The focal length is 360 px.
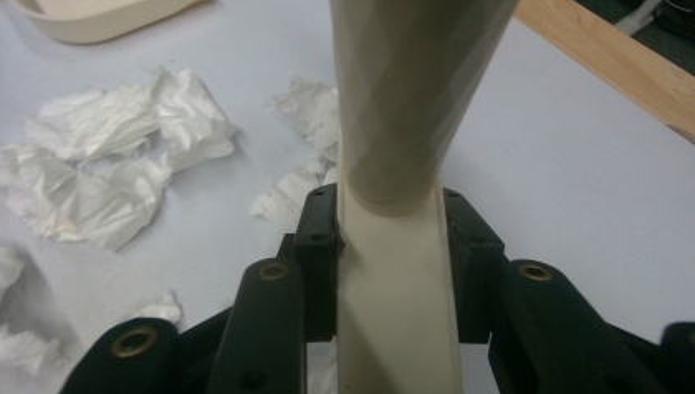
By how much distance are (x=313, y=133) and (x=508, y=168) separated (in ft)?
0.361

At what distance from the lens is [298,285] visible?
0.069 meters

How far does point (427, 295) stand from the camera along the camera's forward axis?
0.257 ft

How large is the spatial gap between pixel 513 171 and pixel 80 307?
21.8 cm

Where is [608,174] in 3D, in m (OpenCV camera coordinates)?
(0.149, -0.013, 0.205)

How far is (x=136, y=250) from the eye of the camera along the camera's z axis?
0.527 feet

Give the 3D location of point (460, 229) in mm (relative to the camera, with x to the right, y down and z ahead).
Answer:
(27, 8, 84)

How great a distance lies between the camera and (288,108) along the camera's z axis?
20.5 centimetres

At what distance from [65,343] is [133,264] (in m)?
0.037

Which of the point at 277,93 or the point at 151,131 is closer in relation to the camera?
the point at 151,131

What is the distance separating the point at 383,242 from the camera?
0.281ft

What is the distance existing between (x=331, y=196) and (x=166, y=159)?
0.099 metres

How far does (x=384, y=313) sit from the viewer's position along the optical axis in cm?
7.7

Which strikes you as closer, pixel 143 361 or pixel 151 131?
pixel 143 361

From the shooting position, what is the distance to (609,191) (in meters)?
0.200

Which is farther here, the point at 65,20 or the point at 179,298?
the point at 65,20

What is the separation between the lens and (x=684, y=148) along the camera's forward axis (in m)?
0.219

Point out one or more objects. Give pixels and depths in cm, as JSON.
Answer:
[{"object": "cream brush handle", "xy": [411, 98], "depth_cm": 5.2}]
